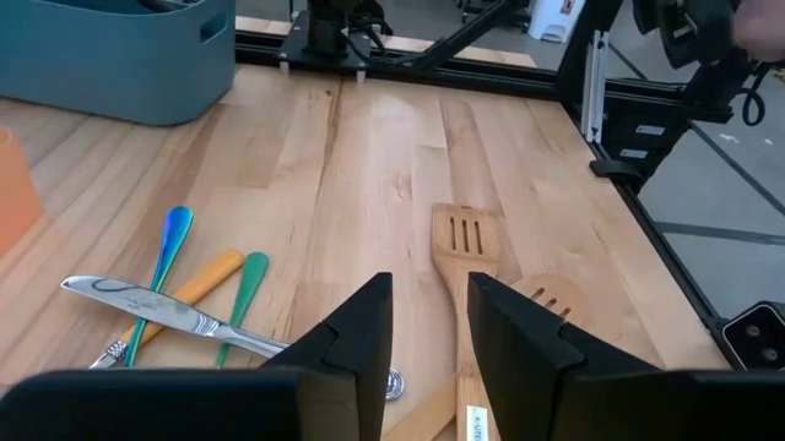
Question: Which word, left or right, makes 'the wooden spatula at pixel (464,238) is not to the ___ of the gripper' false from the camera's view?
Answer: Right

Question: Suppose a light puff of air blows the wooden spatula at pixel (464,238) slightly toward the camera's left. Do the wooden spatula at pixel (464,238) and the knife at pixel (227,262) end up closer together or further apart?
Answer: Closer together

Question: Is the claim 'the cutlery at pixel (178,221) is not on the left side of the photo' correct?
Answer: No

